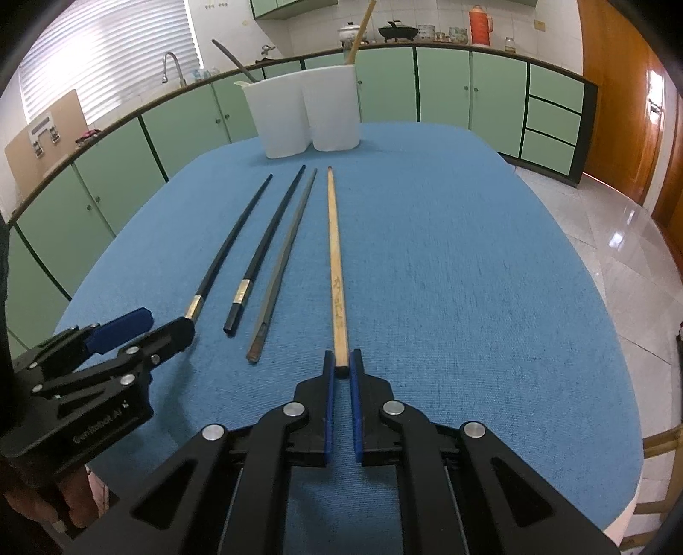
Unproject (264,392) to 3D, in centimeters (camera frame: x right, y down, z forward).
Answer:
(-4.0, 5.2, 12.3)

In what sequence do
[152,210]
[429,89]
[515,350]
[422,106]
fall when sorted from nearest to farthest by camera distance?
[515,350] < [152,210] < [429,89] < [422,106]

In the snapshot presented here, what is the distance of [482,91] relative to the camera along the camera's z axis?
1.083m

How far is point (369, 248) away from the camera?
0.182 metres

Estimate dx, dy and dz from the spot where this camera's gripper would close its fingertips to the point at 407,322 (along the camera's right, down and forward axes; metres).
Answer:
(0.035, -0.019, 0.010)

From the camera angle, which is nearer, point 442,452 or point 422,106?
point 442,452

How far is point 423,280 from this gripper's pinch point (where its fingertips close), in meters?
0.071

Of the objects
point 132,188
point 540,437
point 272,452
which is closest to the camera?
point 272,452

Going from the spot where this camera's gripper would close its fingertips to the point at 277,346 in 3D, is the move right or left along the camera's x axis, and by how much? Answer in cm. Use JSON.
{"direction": "left", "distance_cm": 3.7}

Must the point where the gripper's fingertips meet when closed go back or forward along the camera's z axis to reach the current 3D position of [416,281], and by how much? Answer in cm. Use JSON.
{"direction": "forward", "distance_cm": 2.8}

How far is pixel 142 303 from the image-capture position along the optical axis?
0.183 m

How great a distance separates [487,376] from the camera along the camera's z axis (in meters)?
0.111

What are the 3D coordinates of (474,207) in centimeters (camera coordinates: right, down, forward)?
(11.8, -7.4, 20.3)

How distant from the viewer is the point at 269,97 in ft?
0.865

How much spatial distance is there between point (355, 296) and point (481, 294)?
0.256 feet

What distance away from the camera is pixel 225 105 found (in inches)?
47.84

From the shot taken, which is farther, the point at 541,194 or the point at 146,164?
the point at 541,194

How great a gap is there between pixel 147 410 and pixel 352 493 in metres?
0.093

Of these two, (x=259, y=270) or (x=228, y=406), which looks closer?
(x=228, y=406)

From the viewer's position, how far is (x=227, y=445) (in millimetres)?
61

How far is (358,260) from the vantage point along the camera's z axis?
17.6 cm

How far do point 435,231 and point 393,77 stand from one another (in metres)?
1.842

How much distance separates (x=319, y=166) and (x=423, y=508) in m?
0.325

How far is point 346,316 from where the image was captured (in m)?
0.147

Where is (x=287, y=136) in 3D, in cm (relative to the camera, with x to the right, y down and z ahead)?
(-7.7, -21.6, 31.5)

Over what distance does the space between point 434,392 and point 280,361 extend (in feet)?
0.263

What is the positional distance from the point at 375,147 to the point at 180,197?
297 millimetres
